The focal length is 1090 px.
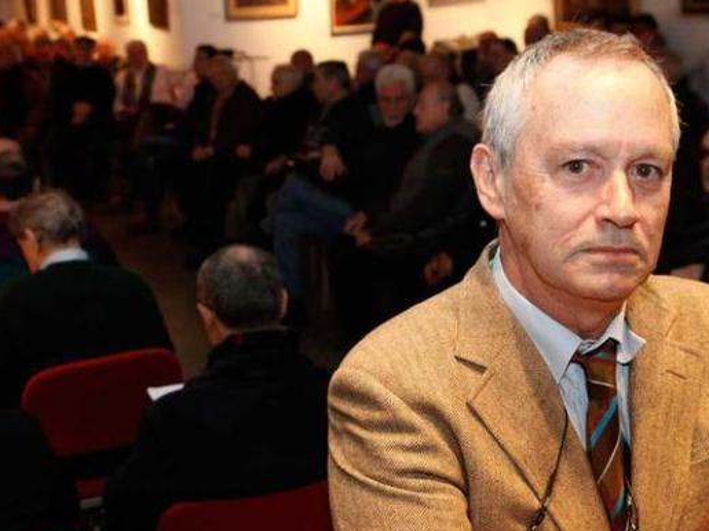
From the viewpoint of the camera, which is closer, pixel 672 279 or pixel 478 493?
pixel 478 493

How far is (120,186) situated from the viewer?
34.2 feet

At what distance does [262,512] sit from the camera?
236 centimetres

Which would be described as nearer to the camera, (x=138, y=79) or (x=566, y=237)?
(x=566, y=237)

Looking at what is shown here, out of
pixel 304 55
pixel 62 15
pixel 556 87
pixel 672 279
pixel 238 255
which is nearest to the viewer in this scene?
pixel 556 87

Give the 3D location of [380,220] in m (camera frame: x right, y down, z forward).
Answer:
(0.13, -0.23, 5.56)

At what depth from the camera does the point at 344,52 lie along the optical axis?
451 inches

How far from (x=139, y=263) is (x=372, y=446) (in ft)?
23.0

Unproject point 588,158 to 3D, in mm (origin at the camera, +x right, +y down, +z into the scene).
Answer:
(254, -116, 1199)

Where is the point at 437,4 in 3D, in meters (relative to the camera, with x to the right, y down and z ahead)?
(0.89, -2.82, 11.92)

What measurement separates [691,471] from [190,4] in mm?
9994

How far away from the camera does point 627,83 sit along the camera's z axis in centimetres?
120

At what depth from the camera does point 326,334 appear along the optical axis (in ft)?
20.5

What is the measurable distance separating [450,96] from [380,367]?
14.7 feet

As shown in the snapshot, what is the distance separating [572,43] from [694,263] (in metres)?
3.16

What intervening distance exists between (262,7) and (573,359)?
32.9ft

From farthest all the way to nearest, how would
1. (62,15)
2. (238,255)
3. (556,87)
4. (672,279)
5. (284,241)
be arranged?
(62,15) → (284,241) → (238,255) → (672,279) → (556,87)

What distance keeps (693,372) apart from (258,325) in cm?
175

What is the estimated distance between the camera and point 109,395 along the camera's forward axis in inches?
130

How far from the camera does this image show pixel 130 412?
3363 millimetres

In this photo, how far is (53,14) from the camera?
50.9ft

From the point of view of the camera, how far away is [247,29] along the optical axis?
10.9m

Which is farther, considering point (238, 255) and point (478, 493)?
point (238, 255)
